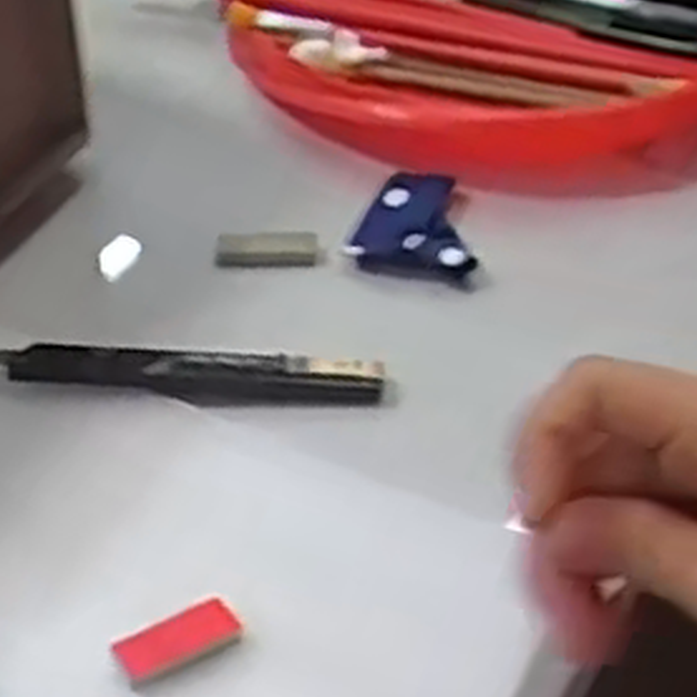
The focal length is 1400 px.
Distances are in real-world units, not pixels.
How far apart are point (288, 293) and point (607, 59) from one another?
177 mm

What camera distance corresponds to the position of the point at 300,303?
1.653ft

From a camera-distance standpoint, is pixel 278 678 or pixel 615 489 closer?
pixel 615 489

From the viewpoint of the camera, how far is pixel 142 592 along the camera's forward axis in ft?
1.28

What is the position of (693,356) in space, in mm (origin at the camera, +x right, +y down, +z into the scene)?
(124, 3, 521)

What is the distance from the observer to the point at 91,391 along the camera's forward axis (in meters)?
0.45

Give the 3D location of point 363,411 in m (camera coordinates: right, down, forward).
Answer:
(0.005, 0.020, 0.452)

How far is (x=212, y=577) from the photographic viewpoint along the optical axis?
39.3cm

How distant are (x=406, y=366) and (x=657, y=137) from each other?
14.9cm

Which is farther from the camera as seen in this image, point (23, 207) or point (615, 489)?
point (23, 207)

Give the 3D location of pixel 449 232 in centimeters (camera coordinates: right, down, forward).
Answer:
(3.6, -4.2, 51.3)

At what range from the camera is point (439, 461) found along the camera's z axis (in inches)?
17.52

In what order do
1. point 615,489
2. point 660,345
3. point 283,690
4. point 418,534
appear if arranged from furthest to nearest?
point 660,345 → point 418,534 → point 283,690 → point 615,489

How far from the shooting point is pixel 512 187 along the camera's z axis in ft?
1.77

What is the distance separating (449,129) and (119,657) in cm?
24.9

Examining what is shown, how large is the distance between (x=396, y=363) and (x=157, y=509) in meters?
0.11

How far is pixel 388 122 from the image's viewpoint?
0.54 metres

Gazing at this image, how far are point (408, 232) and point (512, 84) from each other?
99mm

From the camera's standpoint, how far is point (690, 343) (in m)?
0.52

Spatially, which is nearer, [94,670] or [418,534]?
[94,670]

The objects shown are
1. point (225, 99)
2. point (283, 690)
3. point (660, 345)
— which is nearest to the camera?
point (283, 690)

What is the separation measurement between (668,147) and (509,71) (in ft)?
0.23

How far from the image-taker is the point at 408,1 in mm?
618
